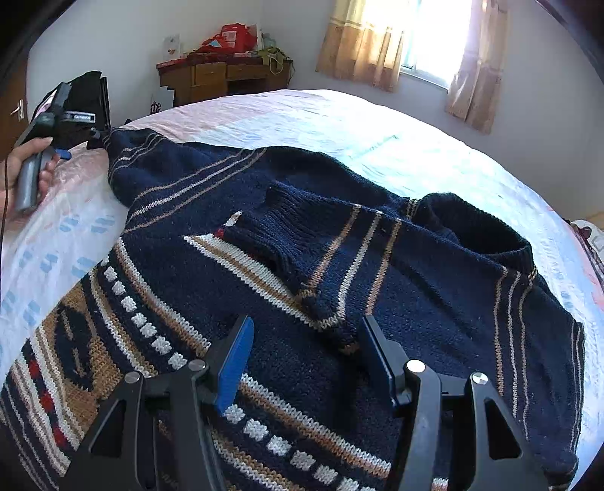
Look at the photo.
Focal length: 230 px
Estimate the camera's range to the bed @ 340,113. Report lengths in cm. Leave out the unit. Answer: 51.0
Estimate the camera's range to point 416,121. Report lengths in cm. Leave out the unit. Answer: 76.0
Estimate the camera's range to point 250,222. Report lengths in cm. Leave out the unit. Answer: 15.3
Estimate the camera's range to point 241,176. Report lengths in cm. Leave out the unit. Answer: 20.9
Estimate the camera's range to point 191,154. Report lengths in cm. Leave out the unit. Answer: 23.2
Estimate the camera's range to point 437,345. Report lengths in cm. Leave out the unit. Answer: 11.7
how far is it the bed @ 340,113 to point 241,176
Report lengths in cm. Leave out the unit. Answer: 44.9
